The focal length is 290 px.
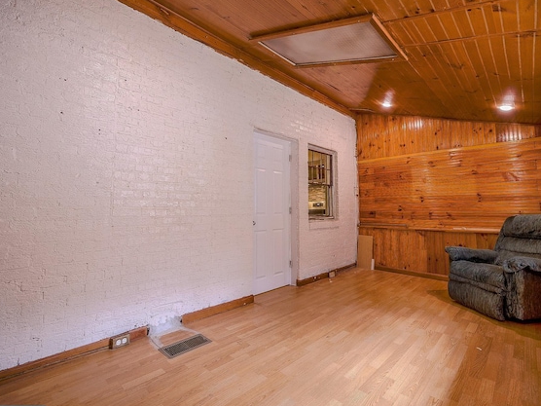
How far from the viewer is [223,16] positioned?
2.80 m

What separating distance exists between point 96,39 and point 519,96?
167 inches

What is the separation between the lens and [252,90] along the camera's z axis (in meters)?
3.70

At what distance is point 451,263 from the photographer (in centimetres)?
353

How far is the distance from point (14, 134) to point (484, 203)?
5.46 m

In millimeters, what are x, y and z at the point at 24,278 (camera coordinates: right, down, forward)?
(-1710, 527, 2096)

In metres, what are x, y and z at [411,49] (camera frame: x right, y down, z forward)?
(1.30, -1.42, 2.59)

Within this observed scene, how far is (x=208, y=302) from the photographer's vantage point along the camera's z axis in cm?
319

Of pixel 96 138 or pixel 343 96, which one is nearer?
pixel 96 138

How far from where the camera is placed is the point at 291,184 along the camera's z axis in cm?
445

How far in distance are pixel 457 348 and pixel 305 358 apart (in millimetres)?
1266

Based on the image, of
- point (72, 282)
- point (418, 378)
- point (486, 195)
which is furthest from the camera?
point (486, 195)

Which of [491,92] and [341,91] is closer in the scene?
[491,92]

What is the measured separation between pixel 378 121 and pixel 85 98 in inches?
187

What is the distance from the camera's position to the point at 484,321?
285 cm

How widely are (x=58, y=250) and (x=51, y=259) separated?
2.9 inches

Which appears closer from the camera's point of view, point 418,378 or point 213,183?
point 418,378

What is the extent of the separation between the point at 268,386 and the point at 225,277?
157 centimetres

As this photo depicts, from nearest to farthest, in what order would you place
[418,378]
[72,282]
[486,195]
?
1. [418,378]
2. [72,282]
3. [486,195]

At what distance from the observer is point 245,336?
2656 millimetres

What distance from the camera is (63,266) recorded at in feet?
7.40

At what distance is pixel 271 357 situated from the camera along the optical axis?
2263mm

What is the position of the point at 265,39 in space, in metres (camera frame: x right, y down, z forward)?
(-0.05, -1.72, 3.00)
